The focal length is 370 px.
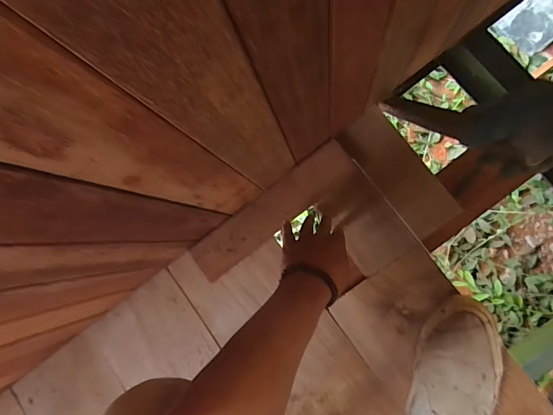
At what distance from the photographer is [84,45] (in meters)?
0.15

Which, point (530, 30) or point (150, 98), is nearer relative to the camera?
point (150, 98)

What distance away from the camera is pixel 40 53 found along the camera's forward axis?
0.14 meters

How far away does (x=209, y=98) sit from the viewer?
24.4 cm

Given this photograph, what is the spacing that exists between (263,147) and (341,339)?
1.072ft

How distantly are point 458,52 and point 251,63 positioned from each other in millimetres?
642

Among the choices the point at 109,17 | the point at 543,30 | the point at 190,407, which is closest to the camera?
the point at 109,17

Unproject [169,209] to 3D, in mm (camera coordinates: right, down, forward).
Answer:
(-110, 2, 375)

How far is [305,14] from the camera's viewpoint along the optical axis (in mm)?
235

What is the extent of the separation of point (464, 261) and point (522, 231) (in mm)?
243

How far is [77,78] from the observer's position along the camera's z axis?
0.16 meters

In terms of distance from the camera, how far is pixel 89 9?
0.448ft

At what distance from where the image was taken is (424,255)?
53.9cm

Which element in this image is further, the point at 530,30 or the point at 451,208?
the point at 530,30

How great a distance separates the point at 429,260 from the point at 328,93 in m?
0.30

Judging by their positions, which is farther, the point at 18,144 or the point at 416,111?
the point at 416,111

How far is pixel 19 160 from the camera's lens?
18.0cm

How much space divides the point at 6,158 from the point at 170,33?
0.10m

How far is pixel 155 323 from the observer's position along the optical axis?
0.60 meters

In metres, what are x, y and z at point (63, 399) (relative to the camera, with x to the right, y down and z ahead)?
(-0.357, 0.322, 0.614)

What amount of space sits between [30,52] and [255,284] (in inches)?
19.08

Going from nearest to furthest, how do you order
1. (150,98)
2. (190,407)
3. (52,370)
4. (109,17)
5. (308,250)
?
1. (109,17)
2. (150,98)
3. (190,407)
4. (308,250)
5. (52,370)

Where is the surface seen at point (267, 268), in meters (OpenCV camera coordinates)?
(-0.015, 0.097, 0.582)
